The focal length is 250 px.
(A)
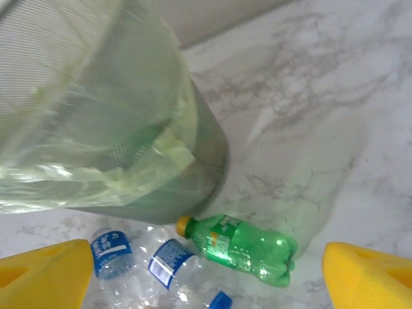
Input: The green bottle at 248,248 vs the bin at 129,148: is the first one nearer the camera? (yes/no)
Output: No
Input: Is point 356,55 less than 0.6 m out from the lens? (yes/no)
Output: Yes
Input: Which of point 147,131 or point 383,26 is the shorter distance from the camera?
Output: Point 147,131, by the look of it.
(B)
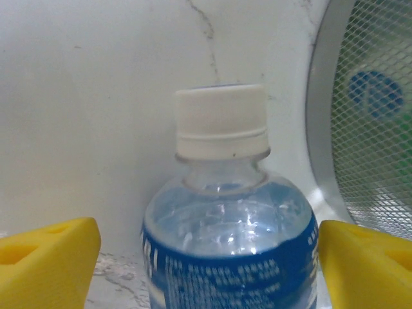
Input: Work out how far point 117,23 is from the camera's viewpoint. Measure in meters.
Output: The depth is 0.094 m.
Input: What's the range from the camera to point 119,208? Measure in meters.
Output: Around 0.110 m.
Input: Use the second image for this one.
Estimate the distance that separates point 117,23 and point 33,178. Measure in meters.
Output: About 0.066 m.
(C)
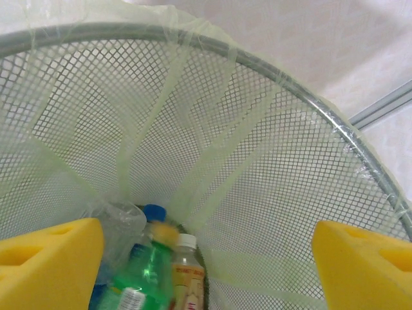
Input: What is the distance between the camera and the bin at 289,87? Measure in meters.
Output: Close to 0.160 m.
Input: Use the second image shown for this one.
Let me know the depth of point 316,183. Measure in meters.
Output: I'd say 0.157 m.
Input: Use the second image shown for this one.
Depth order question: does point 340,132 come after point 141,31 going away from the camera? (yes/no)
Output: Yes
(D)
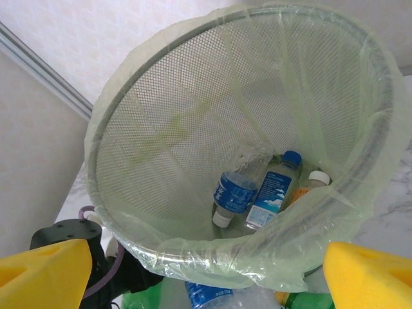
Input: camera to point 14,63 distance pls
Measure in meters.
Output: Roughly 0.654 m.
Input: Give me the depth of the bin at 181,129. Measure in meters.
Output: Its depth is about 0.367 m.
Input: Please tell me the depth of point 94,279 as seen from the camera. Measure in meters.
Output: Its depth is about 0.306 m.
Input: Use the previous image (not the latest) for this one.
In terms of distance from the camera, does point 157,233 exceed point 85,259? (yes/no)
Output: Yes
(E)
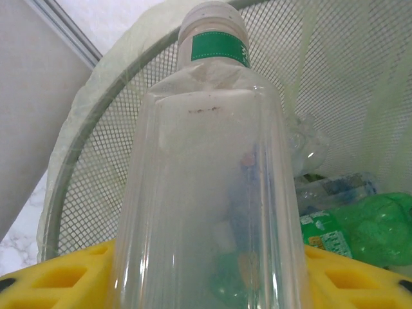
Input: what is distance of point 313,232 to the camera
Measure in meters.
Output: Estimated at 0.219 m.
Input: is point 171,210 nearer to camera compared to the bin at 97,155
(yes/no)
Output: Yes
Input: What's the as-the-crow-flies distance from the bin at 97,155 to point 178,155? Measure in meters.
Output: About 0.121 m, straight-line.
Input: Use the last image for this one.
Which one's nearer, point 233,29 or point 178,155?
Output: Point 178,155.
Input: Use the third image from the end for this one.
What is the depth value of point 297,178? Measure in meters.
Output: 0.195 m.
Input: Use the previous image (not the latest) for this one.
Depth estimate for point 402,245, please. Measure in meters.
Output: Estimated at 0.339 m.
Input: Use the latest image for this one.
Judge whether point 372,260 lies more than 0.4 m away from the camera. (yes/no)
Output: No
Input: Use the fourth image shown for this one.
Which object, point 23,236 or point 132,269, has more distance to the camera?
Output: Point 23,236 is more distant.
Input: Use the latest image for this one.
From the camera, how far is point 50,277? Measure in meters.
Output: I'd say 0.069 m.
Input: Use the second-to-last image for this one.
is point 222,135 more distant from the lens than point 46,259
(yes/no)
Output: Yes
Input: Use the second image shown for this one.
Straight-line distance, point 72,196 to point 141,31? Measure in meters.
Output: Estimated: 0.071 m.
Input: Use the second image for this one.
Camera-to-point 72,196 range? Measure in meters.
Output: Approximately 0.100 m.
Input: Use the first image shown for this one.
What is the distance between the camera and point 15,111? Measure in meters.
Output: That's 0.329 m.
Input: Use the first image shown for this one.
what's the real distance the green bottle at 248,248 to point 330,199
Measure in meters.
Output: Straight line: 0.130 m.
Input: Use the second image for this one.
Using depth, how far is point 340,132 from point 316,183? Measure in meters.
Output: Approximately 0.044 m.
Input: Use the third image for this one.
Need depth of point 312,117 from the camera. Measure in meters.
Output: 0.165 m or so.
